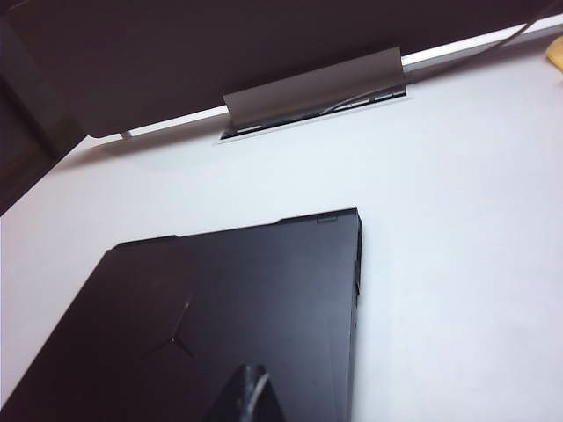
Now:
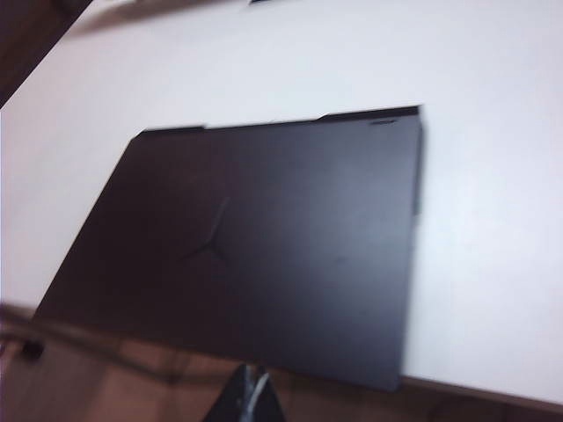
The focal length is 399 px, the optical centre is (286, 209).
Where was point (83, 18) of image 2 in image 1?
[72, 155]
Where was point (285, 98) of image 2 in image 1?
[248, 209]
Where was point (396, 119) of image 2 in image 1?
[338, 218]
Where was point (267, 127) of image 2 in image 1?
[231, 231]
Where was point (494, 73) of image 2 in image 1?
[415, 181]
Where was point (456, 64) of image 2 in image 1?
[385, 176]
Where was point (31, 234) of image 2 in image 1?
out of view
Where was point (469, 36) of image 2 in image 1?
[393, 156]
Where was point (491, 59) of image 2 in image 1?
[411, 171]
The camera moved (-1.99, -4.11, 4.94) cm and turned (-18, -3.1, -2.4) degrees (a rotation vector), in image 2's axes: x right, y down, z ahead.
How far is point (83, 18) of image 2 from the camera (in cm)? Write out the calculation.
Same point in image 1: (72, 155)
Lens distortion: small
Without the rotation = (72, 155) rotated by (18, 3.1, 2.4) degrees = (85, 11)
Parallax in y = 11 − 18 = -7 px, too small to triangulate
Depth by eye ≈ 95.4 cm
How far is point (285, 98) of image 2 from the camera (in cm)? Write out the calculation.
Same point in image 1: (248, 209)
Lens distortion: small
Without the rotation = (248, 209) rotated by (18, 3.1, 2.4) degrees = (271, 78)
Parallax in y = 78 − 98 = -20 px
Pixels from centre = 78 − 209 = -131 px
Depth = (focal length × move down − pixels from centre × move ahead) ÷ parallax = (399 × (-4.11) − (-131) × 4.94) ÷ (-20) = (-1639.89 − (-647.14)) ÷ (-20) = -992.75 ÷ (-20) = 49.6 cm
